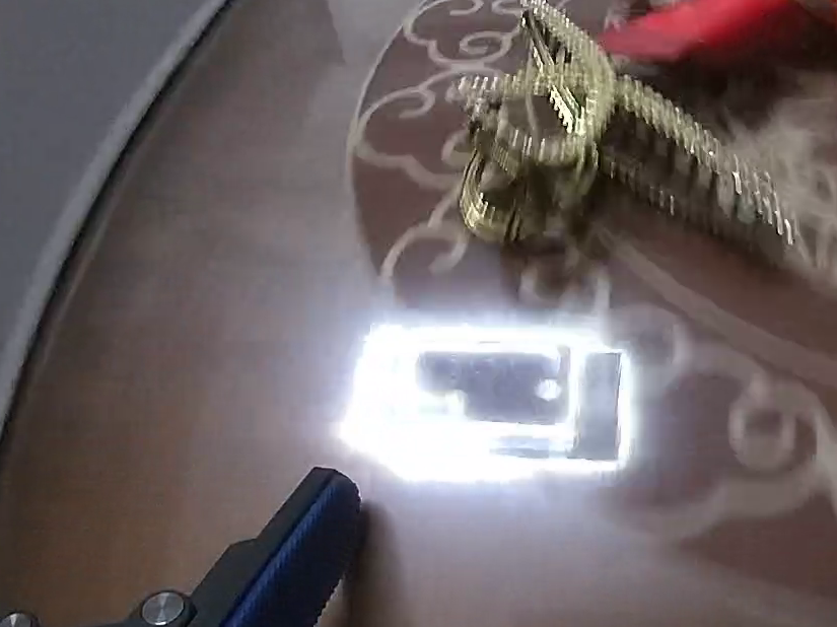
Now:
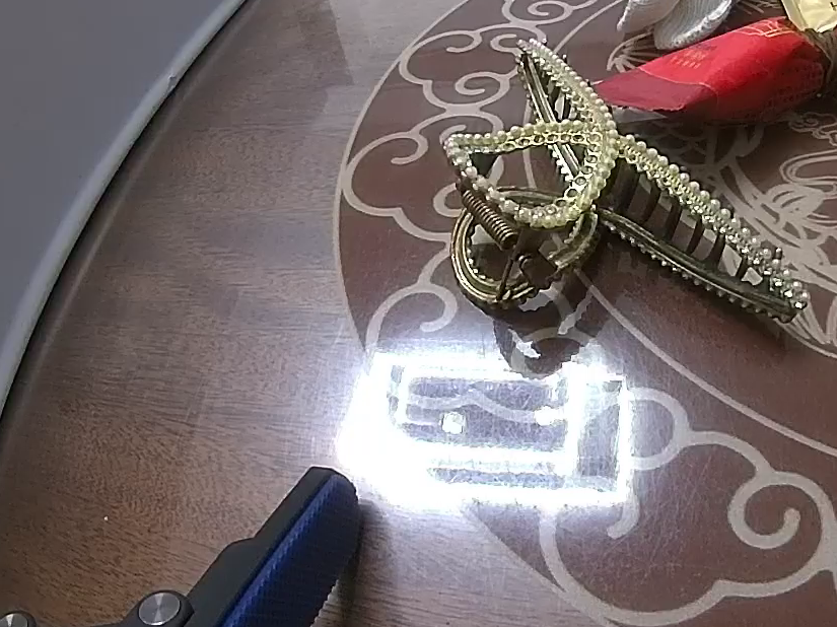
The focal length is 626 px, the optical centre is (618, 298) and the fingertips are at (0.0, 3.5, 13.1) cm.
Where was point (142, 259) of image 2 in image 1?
[155, 224]
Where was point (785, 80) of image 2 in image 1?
[775, 33]
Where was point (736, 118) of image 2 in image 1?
[727, 68]
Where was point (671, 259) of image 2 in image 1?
[668, 198]
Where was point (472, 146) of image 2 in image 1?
[480, 92]
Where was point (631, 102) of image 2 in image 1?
[628, 55]
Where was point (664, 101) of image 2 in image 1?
[659, 53]
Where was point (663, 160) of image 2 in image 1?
[660, 104]
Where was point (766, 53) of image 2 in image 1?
[756, 8]
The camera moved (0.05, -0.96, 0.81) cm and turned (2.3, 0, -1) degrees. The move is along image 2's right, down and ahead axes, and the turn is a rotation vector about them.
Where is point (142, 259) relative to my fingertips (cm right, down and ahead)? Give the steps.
Match in image 1: (155, 224)
Lens distortion: too large to triangulate
Estimated depth ~ 16.3 cm
Right of the camera ~ -15.8 cm
Down from the camera ~ -1.3 cm
From the fingertips = (right, down, depth) - fingertips = (-15.8, -1.3, 16.3) - (0.0, 3.5, 13.1) = (-15.8, -4.8, 3.2) cm
Would the fingertips close on that exact spot? no
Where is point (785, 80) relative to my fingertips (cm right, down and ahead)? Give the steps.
Match in image 1: (775, 33)
Lens distortion: too large to triangulate
Estimated depth ~ 17.3 cm
Right of the camera ~ 5.0 cm
Down from the camera ~ -6.5 cm
From the fingertips = (right, down, depth) - fingertips = (5.0, -6.5, 17.3) - (0.0, 3.5, 13.1) = (5.0, -10.0, 4.2) cm
Would the fingertips close on that exact spot? no
